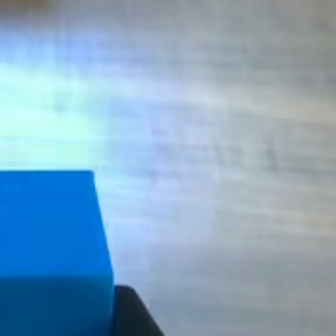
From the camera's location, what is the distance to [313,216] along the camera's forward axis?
0.677ft

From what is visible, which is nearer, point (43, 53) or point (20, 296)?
point (20, 296)

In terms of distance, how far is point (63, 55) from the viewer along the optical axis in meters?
0.165

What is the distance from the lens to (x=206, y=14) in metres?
0.169

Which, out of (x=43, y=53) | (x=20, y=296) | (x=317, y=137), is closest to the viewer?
(x=20, y=296)

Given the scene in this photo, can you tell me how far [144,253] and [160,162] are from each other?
31mm

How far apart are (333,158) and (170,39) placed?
6.2 cm

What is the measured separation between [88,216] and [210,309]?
0.127 m

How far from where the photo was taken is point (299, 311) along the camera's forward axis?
223mm

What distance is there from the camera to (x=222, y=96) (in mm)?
181

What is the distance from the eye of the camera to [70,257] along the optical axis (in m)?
0.086

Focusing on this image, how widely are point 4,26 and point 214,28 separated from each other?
55 mm

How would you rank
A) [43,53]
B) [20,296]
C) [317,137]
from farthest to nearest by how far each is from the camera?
[317,137] → [43,53] → [20,296]

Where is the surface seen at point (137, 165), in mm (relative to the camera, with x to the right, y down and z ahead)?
(-9, -1, 185)

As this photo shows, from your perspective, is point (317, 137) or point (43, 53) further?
point (317, 137)

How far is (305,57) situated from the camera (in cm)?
18.2

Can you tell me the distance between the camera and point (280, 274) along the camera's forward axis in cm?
21.4

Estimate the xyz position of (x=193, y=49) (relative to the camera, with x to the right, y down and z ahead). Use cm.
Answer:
(0.6, -3.1, 17.3)

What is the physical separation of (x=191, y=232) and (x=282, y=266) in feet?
0.108

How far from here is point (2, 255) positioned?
0.276 ft

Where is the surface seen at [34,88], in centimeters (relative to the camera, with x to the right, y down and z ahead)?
(-3.6, -2.1, 16.7)

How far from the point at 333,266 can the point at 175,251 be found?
0.167ft
